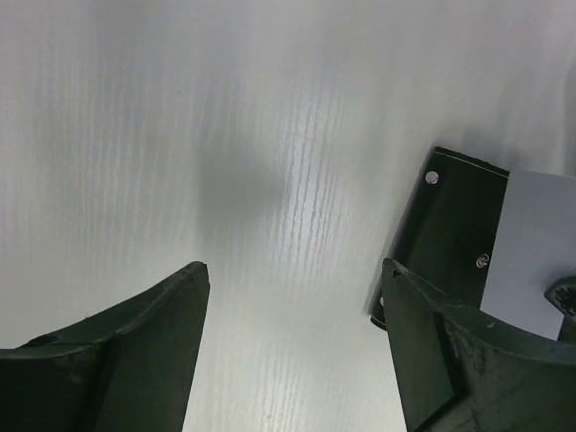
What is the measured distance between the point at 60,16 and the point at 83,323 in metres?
0.118

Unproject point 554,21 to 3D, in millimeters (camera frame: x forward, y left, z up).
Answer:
(203, -142, 104)

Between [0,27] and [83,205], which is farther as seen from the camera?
[83,205]

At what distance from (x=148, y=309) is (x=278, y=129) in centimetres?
10.8

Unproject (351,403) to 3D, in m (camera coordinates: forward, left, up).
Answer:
(0.246, -0.041, -0.121)

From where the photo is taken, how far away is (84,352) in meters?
0.064

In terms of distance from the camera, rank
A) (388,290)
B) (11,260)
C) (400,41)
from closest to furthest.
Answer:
(388,290), (11,260), (400,41)

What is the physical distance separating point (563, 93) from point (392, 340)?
0.189 m

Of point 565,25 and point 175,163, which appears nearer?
point 175,163

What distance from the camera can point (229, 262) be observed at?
19.1 cm

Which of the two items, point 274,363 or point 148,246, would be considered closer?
point 148,246

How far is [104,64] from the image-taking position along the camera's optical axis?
0.150 metres

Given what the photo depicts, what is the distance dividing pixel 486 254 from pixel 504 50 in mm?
111

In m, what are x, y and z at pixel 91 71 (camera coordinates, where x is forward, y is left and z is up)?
(0.150, 0.076, 0.056)

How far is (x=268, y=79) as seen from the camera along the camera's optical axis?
0.557ft

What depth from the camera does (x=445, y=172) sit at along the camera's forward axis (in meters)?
0.199

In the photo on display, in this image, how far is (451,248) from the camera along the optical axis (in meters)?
0.214

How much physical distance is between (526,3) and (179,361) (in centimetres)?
23.0

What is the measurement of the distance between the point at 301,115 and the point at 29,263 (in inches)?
5.32

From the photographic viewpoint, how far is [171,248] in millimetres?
180

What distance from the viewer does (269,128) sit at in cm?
17.7

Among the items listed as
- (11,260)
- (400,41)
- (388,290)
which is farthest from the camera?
(400,41)

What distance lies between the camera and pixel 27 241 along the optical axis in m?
0.161
